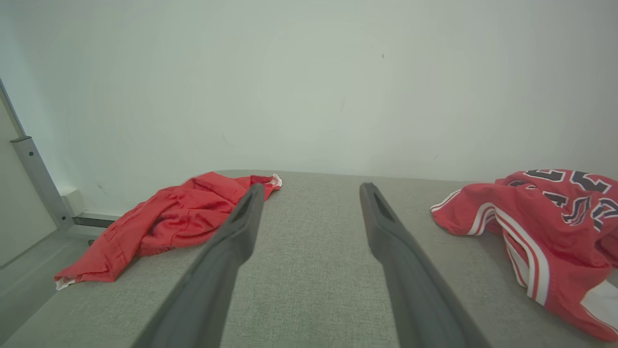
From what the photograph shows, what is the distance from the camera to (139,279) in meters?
0.27

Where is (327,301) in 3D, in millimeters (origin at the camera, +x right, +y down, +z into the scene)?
(20, 121, 240)

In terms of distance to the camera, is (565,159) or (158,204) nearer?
(158,204)

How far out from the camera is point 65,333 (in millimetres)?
213

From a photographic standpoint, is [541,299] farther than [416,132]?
No

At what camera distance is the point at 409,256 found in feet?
0.24

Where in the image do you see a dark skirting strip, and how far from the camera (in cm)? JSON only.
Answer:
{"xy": [94, 221], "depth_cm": 77.5}

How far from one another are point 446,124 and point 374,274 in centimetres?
51.9

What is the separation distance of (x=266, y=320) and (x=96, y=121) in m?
0.80

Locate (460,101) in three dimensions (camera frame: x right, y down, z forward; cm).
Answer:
(38.6, -20.8, 58.3)

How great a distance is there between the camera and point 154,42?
576 millimetres

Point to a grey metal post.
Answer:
(37, 179)

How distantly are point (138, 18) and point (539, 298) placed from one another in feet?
2.93

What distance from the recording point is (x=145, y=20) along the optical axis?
55.4 cm

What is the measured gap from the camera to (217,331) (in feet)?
0.21

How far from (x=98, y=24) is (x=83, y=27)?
44 millimetres

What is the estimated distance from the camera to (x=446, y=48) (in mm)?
536

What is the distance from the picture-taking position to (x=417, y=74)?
565 mm

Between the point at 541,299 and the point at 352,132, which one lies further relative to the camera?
the point at 352,132
